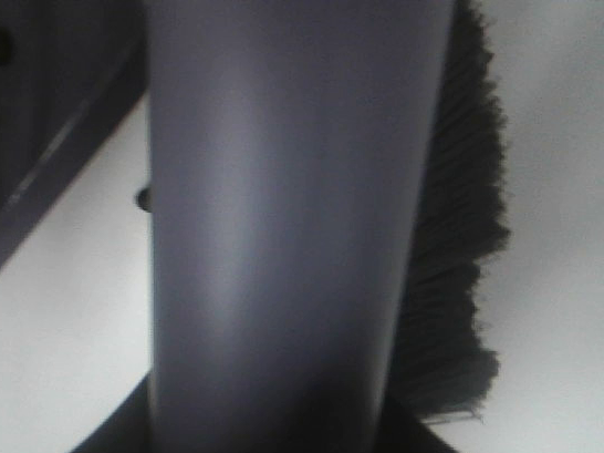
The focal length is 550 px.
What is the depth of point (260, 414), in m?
0.070
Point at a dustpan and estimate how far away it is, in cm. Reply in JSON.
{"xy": [19, 144], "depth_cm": 13.9}
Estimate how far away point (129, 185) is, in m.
0.139
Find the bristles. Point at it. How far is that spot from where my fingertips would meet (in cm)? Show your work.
Where the fingertips would meet: at (251, 390), depth ≈ 12.0 cm
Bristles: at (449, 277), depth ≈ 12.9 cm
Forward = object depth − fingertip depth = 12.9 − 12.0 = 0.9 cm
Right of the fingertips ≈ 4.6 cm
Down from the fingertips ≈ -2.4 cm
Distance = √(forward² + right² + down²) = √(0.9² + 4.6² + (-2.4)²) = 5.3 cm
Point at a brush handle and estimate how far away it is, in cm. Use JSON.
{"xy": [284, 243], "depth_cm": 6.4}
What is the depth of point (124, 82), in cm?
12.7
